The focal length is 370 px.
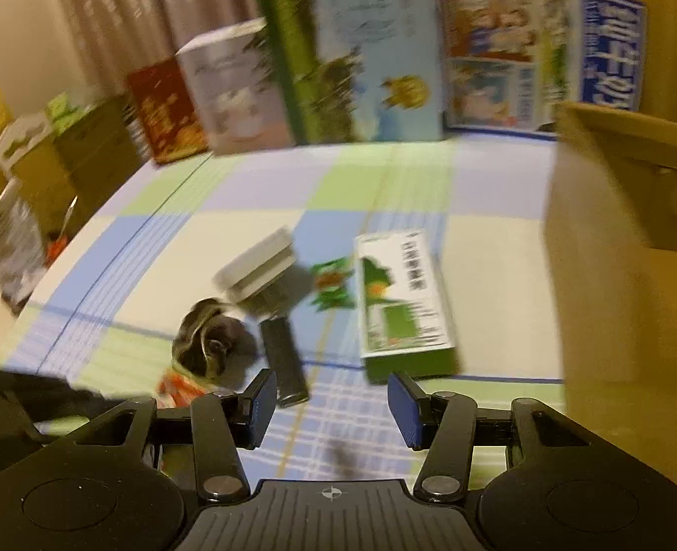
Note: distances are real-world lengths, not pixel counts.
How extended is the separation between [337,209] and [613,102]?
405mm

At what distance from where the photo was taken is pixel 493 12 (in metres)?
0.343

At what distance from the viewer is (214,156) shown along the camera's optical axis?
0.537 metres

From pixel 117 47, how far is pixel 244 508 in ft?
6.419

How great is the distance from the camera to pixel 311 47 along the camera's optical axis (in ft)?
1.297

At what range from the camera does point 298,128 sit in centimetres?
48.5

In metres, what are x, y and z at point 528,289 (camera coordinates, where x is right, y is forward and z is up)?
(0.151, 0.270, -0.010)

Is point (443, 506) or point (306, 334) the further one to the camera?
point (306, 334)

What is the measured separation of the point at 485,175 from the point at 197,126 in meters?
0.426

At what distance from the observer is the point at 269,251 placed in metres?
0.270

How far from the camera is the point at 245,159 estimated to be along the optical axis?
20.22 inches

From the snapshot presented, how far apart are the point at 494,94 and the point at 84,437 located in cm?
52.5

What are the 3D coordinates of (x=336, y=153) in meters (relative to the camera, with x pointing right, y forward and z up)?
(-0.002, 0.476, 0.161)

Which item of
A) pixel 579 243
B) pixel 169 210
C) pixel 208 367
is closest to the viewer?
pixel 579 243

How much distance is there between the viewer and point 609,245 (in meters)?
0.145

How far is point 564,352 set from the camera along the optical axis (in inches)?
8.47

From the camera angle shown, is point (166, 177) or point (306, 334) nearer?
point (306, 334)

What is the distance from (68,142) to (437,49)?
108.4cm

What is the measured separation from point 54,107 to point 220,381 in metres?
1.434

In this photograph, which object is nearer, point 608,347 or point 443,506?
point 443,506

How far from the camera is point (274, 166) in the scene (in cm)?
47.8

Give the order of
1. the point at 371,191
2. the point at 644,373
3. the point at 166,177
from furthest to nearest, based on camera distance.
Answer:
the point at 166,177 → the point at 371,191 → the point at 644,373

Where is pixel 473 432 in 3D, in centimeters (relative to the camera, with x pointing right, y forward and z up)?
(3.0, 7.4, -3.5)
